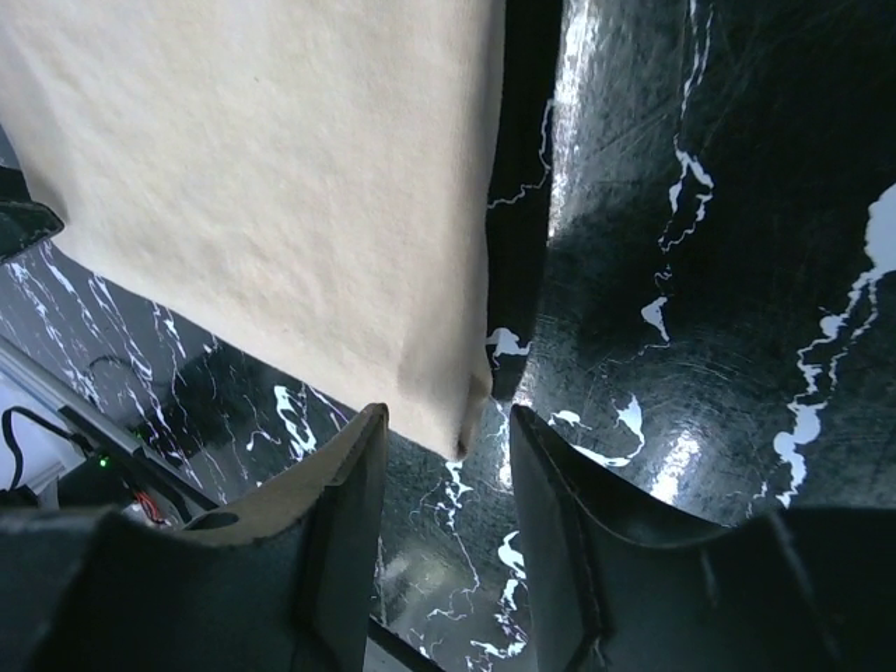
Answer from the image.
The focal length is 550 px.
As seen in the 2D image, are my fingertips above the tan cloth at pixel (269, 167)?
no
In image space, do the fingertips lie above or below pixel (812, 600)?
above
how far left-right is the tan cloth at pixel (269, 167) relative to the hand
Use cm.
5.1 centimeters left
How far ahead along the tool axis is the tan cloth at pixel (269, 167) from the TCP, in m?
0.058 meters
